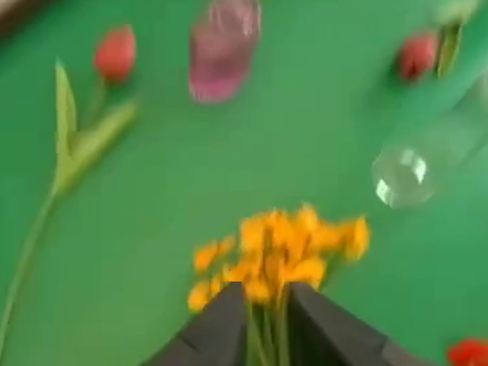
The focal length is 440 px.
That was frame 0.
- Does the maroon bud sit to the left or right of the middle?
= right
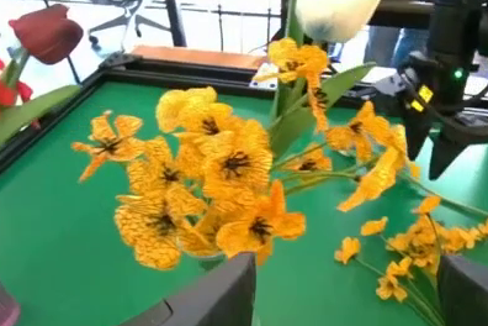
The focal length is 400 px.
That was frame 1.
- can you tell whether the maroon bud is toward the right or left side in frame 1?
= left
